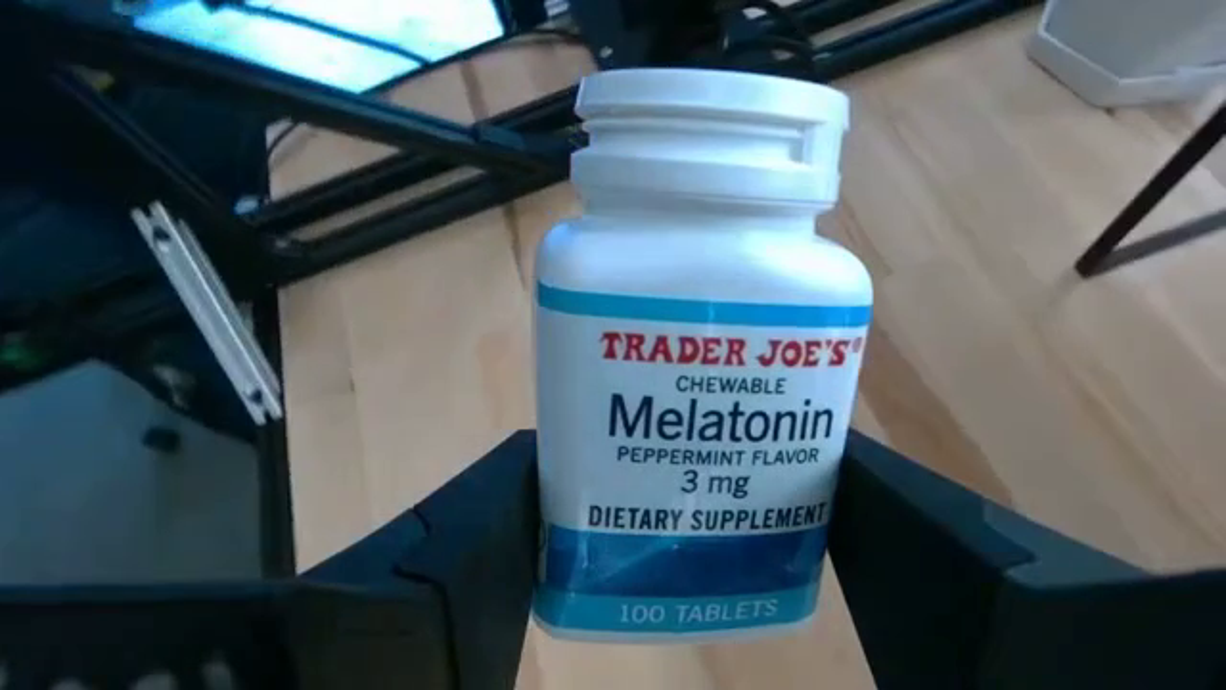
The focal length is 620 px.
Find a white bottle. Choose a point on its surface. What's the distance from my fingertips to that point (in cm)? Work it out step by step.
Where the fingertips would meet: pixel (685, 453), depth ≈ 10.9 cm
White bottle: pixel (703, 305), depth ≈ 7.8 cm
Ahead = object depth - fingertip depth = 7.8 - 10.9 = -3.1 cm
Right of the fingertips ≈ -0.1 cm
Down from the fingertips ≈ -2.4 cm
Distance = sqrt(ahead^2 + right^2 + down^2) = sqrt((-3.1)^2 + (-0.1)^2 + (-2.4)^2) = 3.9 cm
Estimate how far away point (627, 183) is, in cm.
7.8
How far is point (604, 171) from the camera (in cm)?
7.9
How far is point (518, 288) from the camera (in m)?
0.438
